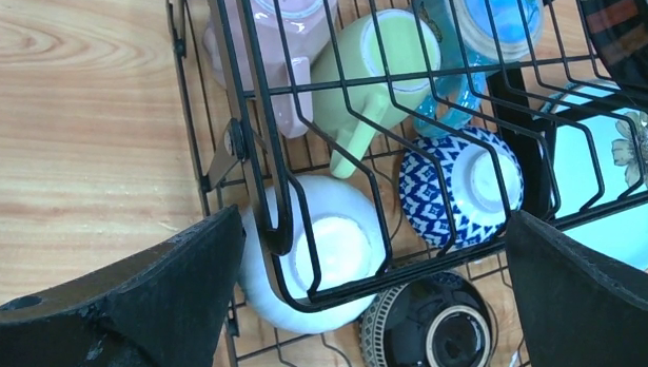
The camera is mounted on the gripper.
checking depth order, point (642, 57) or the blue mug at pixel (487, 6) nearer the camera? point (642, 57)
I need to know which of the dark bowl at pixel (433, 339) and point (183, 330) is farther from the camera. dark bowl at pixel (433, 339)
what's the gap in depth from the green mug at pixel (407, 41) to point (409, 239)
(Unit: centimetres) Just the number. 11.0
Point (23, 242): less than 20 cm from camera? nope
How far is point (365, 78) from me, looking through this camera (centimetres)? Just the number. 28.6
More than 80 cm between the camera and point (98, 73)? nope
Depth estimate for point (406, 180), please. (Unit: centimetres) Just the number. 37.8
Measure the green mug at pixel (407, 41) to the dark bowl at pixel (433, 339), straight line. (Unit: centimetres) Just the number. 20.6
